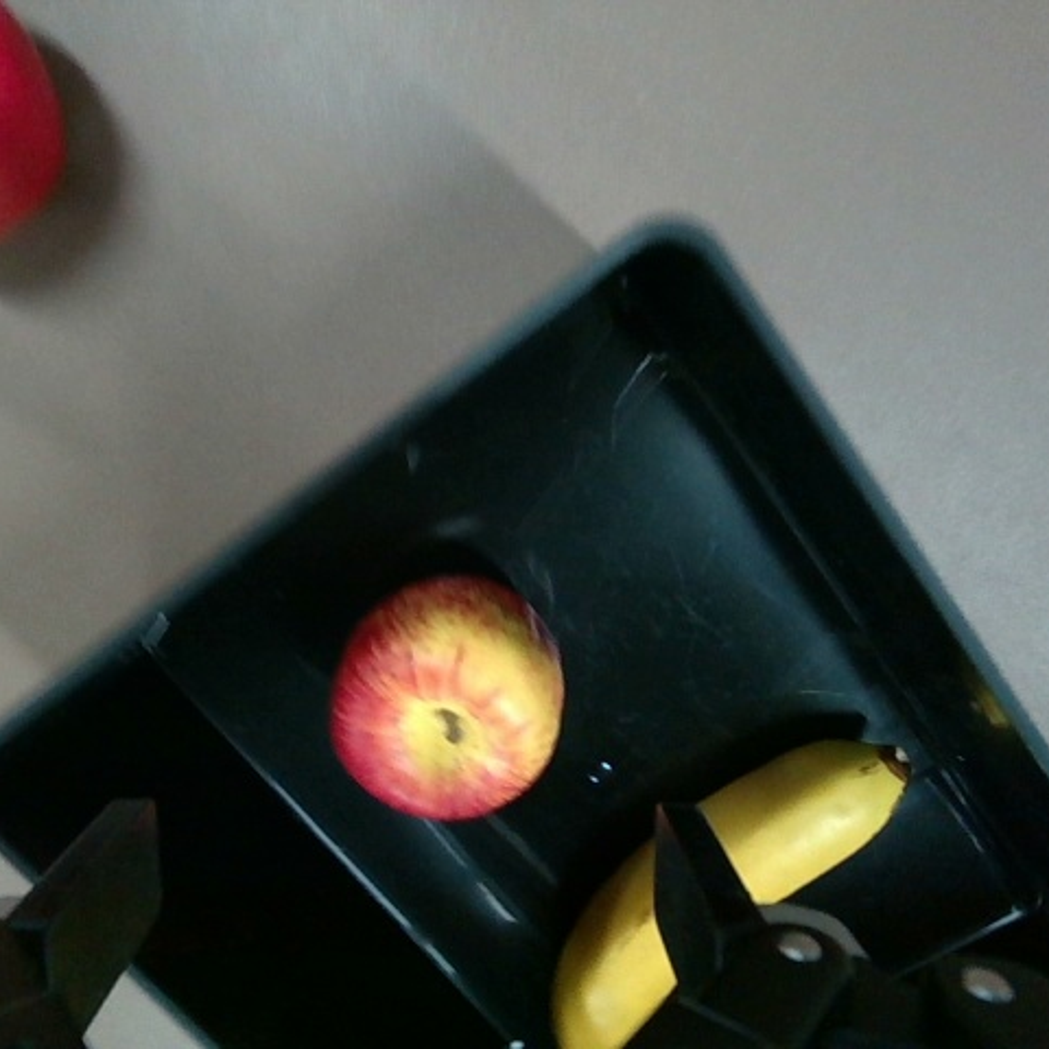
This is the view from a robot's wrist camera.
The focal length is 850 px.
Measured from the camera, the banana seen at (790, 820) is 29.0 centimeters away.
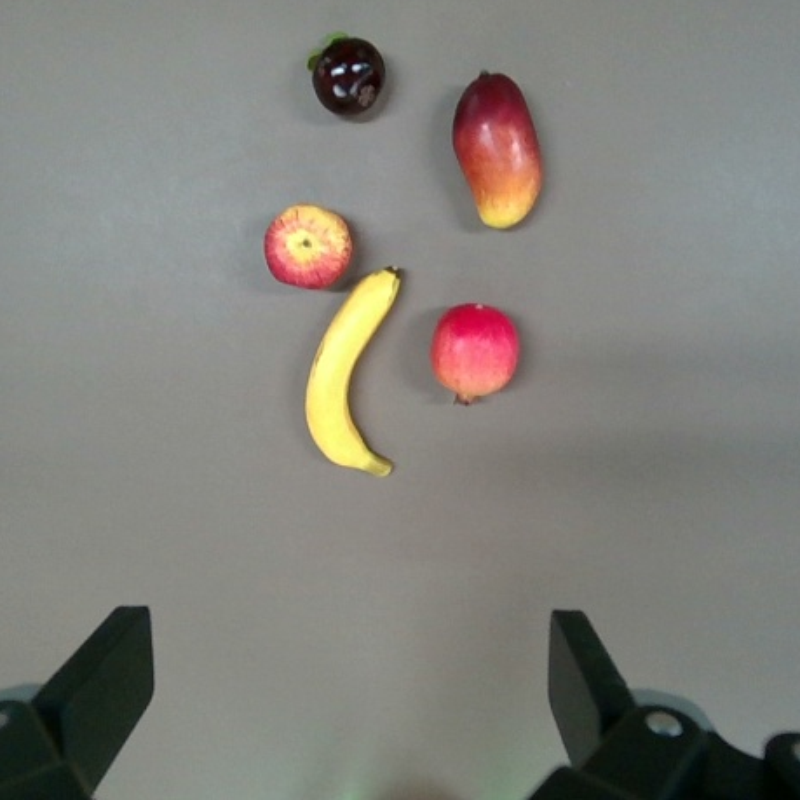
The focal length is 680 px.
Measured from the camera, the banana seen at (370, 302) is 58.9 centimeters away.
